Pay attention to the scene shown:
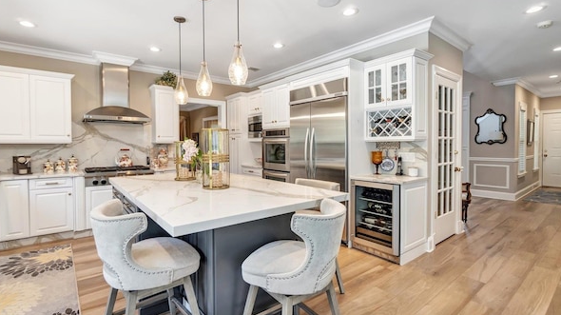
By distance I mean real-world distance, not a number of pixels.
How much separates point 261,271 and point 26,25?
385 centimetres

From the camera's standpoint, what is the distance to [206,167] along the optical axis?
2199 mm

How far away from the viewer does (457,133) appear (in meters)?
3.86

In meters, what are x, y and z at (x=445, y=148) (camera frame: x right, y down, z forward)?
(2.10, -0.11, 3.71)

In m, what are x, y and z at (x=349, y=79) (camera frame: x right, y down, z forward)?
(0.82, -0.93, 3.43)

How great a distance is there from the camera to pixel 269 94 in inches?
183

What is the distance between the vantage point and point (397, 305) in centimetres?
233

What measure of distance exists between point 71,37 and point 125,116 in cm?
116

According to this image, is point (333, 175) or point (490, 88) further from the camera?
point (490, 88)

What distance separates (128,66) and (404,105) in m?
4.01

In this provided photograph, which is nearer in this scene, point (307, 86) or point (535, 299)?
point (535, 299)

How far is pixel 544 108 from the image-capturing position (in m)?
8.05

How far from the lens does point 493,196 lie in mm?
6511

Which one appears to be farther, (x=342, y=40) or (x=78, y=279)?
(x=342, y=40)

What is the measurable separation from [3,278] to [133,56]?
3.14 meters

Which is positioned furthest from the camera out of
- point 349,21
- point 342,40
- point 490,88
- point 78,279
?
point 490,88

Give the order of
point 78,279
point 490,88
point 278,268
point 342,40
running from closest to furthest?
point 278,268 < point 78,279 < point 342,40 < point 490,88

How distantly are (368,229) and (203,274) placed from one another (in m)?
2.29

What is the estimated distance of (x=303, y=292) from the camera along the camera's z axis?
1.49 metres

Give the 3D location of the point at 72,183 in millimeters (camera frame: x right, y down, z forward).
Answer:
(-2793, 343, 3805)

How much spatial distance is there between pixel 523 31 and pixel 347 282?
3701 millimetres

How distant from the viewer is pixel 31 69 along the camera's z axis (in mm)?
3660

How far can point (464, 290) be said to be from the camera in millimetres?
2540
